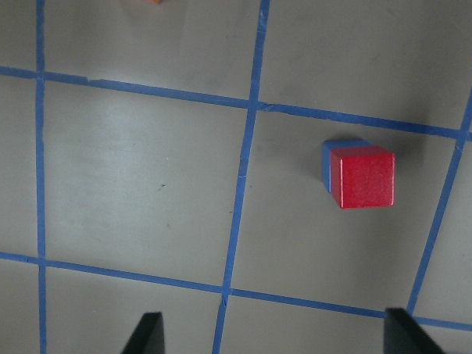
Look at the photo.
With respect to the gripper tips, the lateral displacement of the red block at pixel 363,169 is 3.7 inches right.
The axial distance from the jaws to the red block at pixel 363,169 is 6.9 inches.
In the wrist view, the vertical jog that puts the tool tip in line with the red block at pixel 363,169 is 2.2 inches up.
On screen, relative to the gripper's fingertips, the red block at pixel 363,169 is higher.
